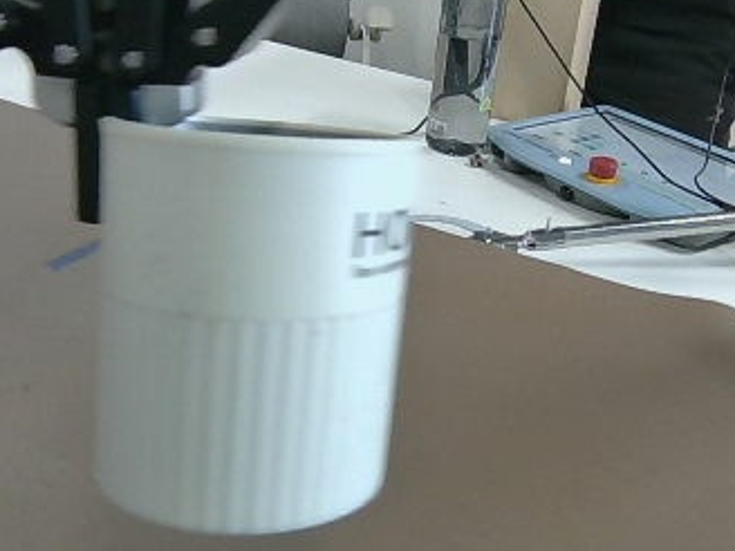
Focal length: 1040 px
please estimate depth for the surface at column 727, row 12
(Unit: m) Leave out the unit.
1.385
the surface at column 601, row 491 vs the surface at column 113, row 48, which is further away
surface at column 601, row 491
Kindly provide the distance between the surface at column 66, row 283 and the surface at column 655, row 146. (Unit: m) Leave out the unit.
0.749
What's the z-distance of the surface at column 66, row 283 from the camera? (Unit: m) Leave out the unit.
0.573
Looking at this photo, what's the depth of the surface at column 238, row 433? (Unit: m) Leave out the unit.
0.254
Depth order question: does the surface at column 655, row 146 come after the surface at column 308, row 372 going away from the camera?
Yes.
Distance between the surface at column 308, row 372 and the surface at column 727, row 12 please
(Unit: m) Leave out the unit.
1.297
